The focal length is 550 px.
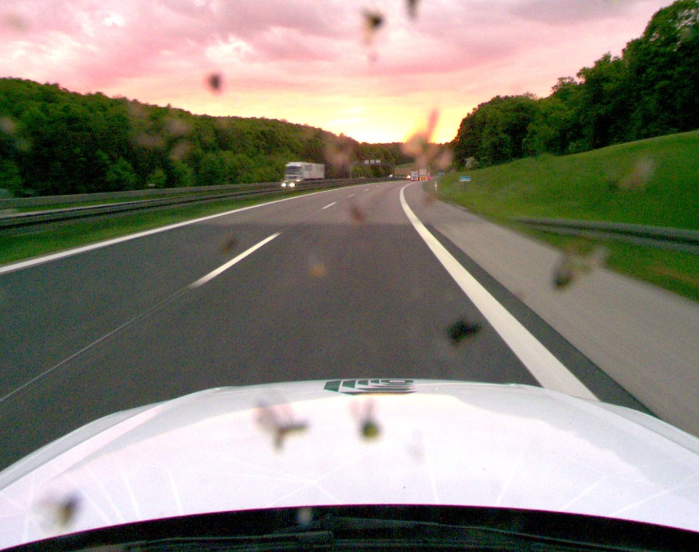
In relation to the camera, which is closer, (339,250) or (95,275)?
(95,275)

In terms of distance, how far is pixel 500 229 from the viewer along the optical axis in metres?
14.9

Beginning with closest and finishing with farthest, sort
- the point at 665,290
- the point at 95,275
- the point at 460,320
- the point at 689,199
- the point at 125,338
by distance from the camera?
the point at 125,338 < the point at 460,320 < the point at 665,290 < the point at 95,275 < the point at 689,199

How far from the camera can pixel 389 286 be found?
7803 millimetres

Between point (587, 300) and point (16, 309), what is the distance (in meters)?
7.13

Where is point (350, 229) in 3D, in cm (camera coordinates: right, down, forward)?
(5, -140, 1618)

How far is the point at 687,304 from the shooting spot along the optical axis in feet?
20.5

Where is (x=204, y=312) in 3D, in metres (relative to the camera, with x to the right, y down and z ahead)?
(-1.68, 0.38, 6.64)

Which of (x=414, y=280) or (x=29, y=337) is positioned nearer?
(x=29, y=337)

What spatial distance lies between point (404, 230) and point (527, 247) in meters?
4.83

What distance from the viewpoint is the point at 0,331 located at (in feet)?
19.8

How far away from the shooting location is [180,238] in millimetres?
14405

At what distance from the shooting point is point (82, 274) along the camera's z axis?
372 inches

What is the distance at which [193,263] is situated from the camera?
10.3 meters

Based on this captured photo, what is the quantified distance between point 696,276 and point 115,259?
9.87 m

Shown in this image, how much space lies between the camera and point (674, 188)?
12332 mm

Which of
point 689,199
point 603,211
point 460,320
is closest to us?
point 460,320

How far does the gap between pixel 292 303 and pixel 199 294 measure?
4.78 feet

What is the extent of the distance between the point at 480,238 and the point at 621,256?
179 inches

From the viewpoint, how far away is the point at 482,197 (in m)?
26.9

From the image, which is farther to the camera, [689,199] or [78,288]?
[689,199]

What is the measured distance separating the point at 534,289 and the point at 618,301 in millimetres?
1116

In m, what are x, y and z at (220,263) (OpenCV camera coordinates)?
(-2.32, -0.27, 10.10)
